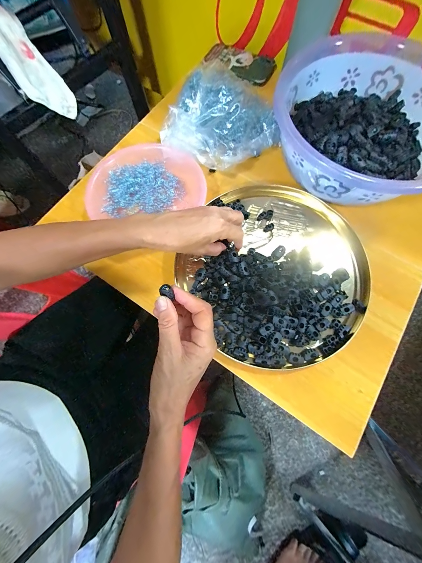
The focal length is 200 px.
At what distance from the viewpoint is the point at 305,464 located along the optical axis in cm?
66.1

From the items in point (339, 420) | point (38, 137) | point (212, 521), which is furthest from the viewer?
point (38, 137)

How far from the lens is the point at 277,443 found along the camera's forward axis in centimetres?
66.7

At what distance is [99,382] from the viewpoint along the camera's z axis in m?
0.41

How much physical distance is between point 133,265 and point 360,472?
37.45 inches

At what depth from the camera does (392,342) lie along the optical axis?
286 millimetres

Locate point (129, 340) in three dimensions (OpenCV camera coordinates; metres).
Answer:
(-0.187, 0.137, 0.458)

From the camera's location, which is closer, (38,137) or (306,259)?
(306,259)

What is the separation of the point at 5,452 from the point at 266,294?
0.34 meters

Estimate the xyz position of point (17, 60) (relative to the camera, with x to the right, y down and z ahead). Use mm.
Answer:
(-358, -409, 368)

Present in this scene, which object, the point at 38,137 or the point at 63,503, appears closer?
the point at 63,503

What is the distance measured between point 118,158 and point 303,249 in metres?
0.36

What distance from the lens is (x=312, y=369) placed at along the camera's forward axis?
0.28 m

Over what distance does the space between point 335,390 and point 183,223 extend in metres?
0.30

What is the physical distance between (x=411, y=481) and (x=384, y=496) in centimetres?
9.6

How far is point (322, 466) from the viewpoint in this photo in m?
0.66

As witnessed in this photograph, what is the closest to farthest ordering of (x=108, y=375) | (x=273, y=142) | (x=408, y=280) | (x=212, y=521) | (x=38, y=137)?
1. (x=408, y=280)
2. (x=273, y=142)
3. (x=108, y=375)
4. (x=212, y=521)
5. (x=38, y=137)

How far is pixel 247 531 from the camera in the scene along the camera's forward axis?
54.3 cm

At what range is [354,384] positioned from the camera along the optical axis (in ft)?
0.90

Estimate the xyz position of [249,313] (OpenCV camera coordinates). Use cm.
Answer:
(5.6, 4.6, 28.5)

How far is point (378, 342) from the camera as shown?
0.29 metres

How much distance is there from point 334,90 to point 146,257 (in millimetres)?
441

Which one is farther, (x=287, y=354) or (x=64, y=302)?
(x=64, y=302)
